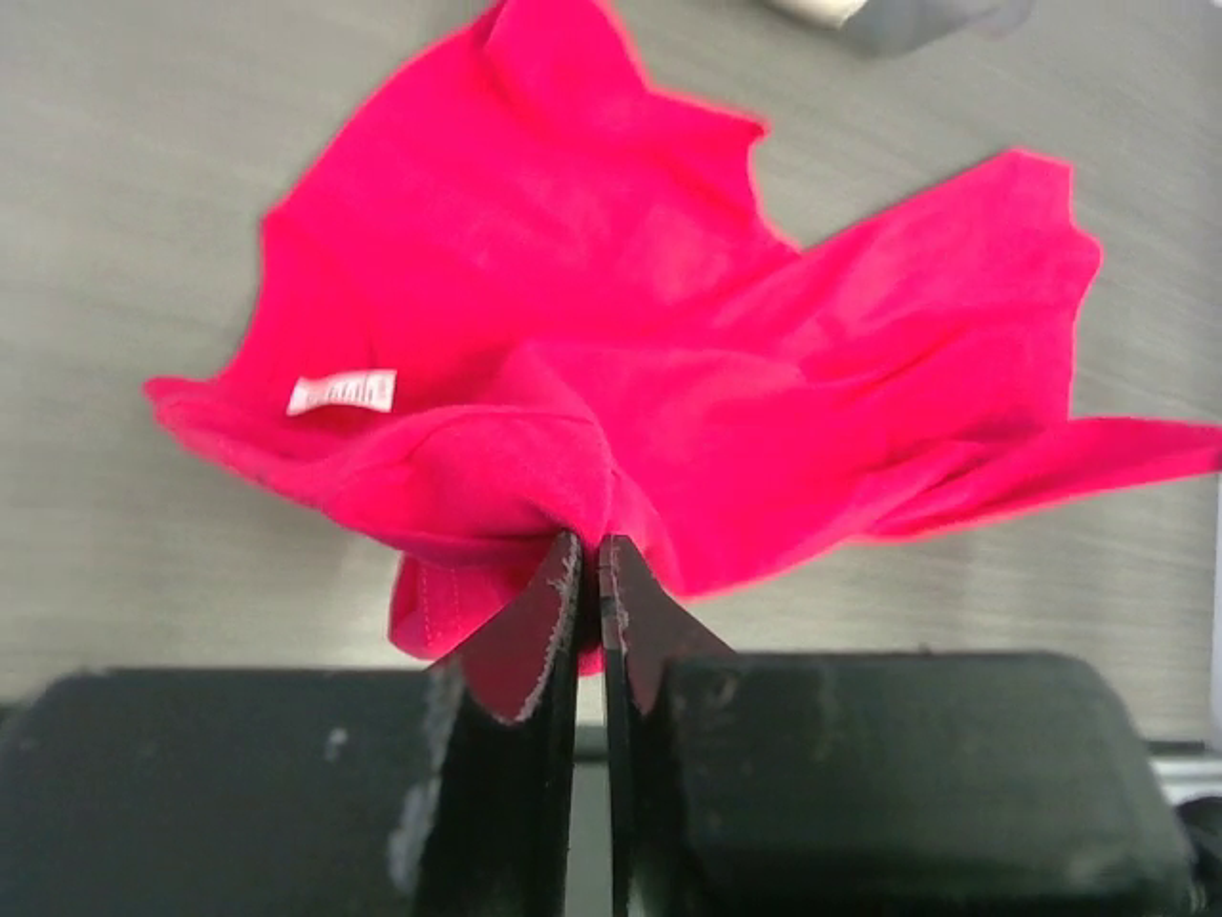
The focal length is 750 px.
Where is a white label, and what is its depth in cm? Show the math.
Position in the image: (342, 394)
Edge pixels: (290, 394), (393, 390)
Span in the image = √((393 − 290)² + (394 − 390)²) = 103 px
Actual span ≈ 4.5 cm
Distance = focal length × actual span ÷ span in the image = 750 × 4.5 ÷ 103 = 32.8 cm
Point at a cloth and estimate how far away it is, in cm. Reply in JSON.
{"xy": [631, 383], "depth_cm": 40.1}
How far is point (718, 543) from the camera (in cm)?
42.1
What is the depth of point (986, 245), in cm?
53.9
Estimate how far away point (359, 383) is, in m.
0.337
